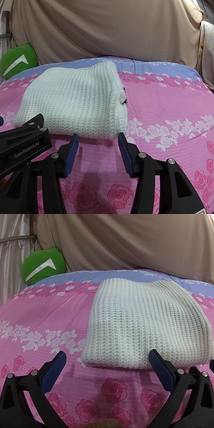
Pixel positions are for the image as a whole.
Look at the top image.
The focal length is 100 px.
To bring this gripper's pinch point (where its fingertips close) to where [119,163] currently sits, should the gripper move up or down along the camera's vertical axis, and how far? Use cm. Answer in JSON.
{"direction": "down", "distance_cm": 4.0}

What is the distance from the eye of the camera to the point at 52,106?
0.139m

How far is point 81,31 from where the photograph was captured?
1.454ft

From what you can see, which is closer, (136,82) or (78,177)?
(78,177)

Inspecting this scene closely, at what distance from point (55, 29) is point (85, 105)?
618 mm

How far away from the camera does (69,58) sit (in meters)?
0.588

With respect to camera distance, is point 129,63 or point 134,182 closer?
point 134,182

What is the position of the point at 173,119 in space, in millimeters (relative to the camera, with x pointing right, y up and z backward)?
(152, -27, -197)

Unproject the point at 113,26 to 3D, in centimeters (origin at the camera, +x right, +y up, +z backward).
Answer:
(4.6, 43.6, -42.4)

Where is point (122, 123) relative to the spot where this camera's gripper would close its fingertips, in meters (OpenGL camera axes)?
(0.029, 0.019, -0.001)

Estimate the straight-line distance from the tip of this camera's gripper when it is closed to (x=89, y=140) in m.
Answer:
0.039

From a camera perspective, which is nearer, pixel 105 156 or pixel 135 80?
pixel 105 156

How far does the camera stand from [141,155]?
76 millimetres

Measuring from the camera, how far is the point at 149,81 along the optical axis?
0.347 meters

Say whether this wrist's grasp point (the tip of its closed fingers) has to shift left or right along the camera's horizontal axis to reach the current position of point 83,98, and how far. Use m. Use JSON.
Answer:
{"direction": "left", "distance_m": 0.026}

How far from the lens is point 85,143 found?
0.509 ft

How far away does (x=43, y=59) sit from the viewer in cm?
55.8

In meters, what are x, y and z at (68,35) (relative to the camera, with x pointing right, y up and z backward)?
(-0.218, 0.432, -0.470)

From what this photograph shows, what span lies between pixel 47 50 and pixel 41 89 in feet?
1.881

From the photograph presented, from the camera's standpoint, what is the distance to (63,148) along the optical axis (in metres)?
0.085

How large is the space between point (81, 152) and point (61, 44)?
2.062ft

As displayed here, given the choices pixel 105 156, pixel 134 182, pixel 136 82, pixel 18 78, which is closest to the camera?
pixel 134 182

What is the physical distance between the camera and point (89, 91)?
162 millimetres

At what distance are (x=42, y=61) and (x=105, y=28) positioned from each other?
0.482 meters

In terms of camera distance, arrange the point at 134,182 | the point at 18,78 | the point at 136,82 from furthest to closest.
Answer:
the point at 18,78 → the point at 136,82 → the point at 134,182

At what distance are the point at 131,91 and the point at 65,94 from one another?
188 millimetres

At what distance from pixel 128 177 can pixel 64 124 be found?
11.5 centimetres
